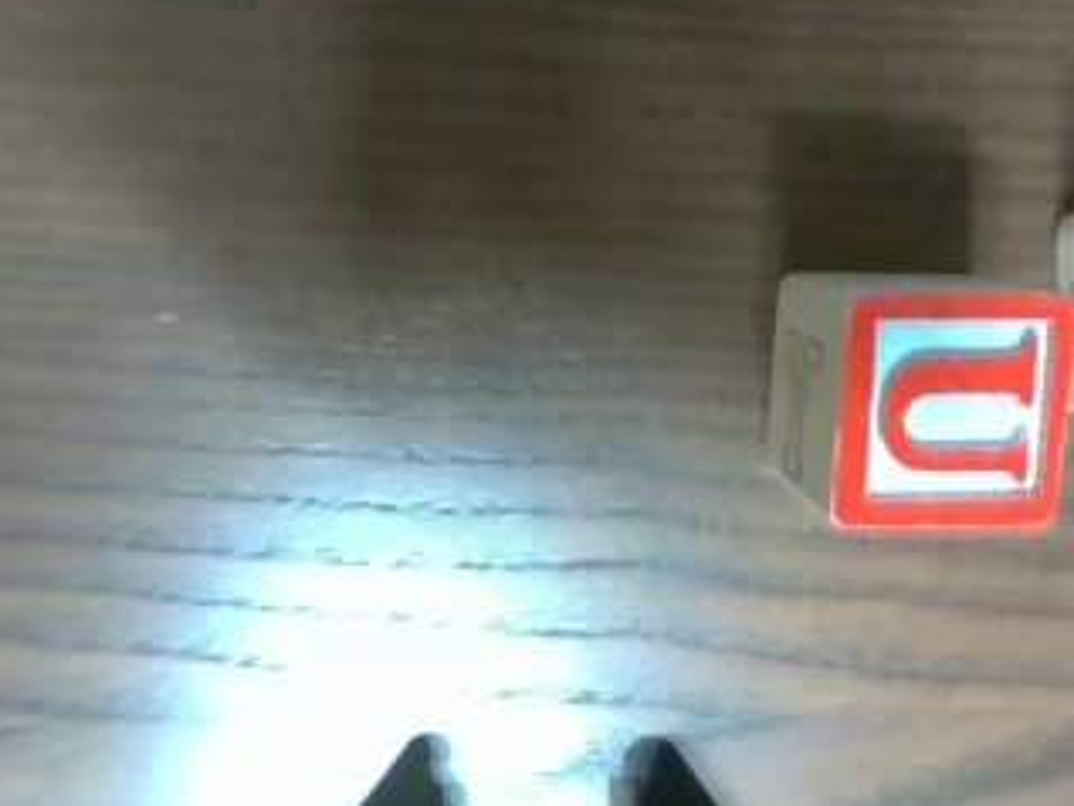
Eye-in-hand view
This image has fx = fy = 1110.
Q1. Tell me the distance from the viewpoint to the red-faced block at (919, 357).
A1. 13.3 centimetres

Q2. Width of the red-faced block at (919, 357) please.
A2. 3.8 centimetres

